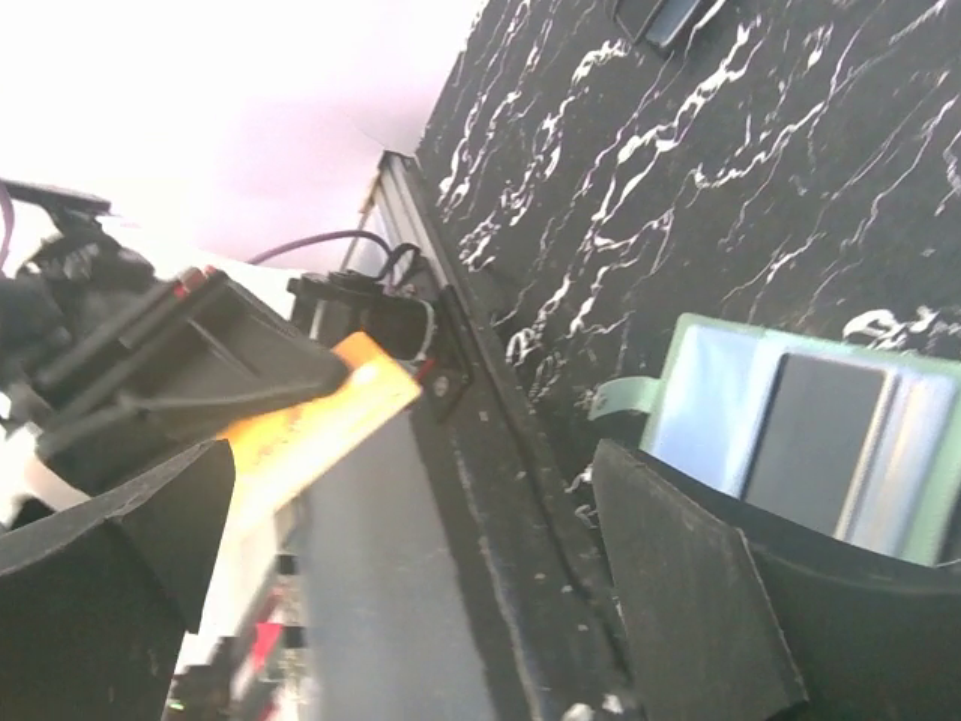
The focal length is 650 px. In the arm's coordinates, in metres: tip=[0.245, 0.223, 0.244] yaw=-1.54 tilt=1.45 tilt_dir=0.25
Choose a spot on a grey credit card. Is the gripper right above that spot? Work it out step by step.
Grey credit card: at (829, 401)
Spot straight below the gripper: (914, 534)
Offset right in the picture: about -0.010 m
Offset up in the picture: about 0.056 m
Picture right, in the arm's axes = (cos(yaw), sin(yaw)) = (cos(-1.54), sin(-1.54)) = (0.031, -1.000)
Picture up, in the arm's axes = (-sin(yaw), cos(yaw)) = (1.000, 0.031)
Move = offset right * picture right + offset up * picture up = -0.010 * (0.031, -1.000) + 0.056 * (1.000, 0.031) = (0.056, 0.012) m
New position = tip + move = (0.245, 0.223) + (0.056, 0.012) = (0.301, 0.235) m
Length of the move = sqrt(0.056^2 + 0.012^2) = 0.057 m
Lined up (within 0.02 m)? 0.057 >= 0.02, so no
